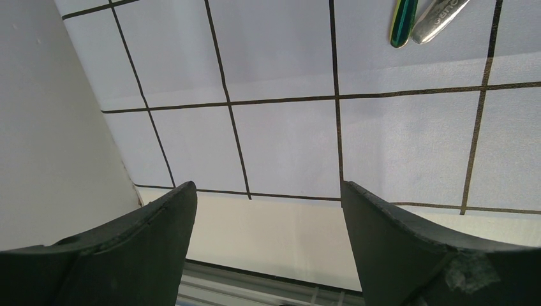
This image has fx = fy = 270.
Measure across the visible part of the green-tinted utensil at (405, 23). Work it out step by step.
True size ≈ 1.1 cm
Endpoints: (392, 20), (413, 25)
Size in the image = √((413 − 392)² + (25 − 20)²) = 22 px
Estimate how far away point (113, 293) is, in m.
0.070
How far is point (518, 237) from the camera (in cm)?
18.4
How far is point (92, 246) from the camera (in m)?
0.065
